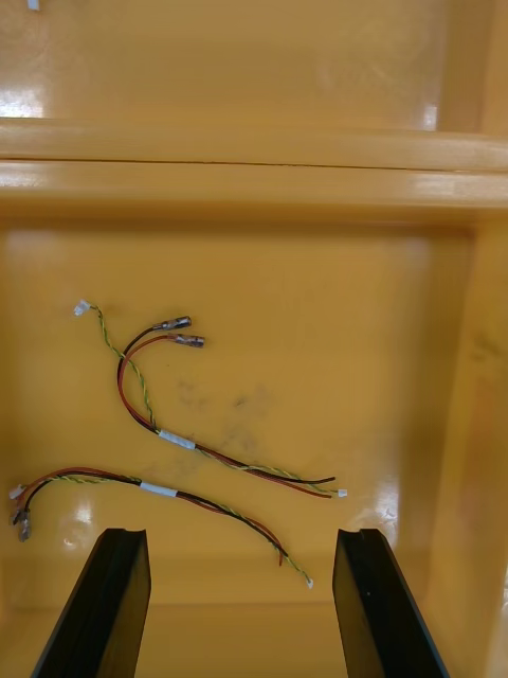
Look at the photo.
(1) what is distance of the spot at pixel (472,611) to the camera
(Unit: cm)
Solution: 25.2 centimeters
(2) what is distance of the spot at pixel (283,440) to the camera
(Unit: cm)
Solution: 26.9 centimeters
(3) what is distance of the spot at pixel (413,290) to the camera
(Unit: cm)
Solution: 25.2 centimeters
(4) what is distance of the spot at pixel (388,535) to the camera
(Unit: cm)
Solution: 29.1 centimeters
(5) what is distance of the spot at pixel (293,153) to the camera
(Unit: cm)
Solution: 17.1 centimeters
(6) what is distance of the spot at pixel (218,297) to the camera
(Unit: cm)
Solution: 24.7 centimeters
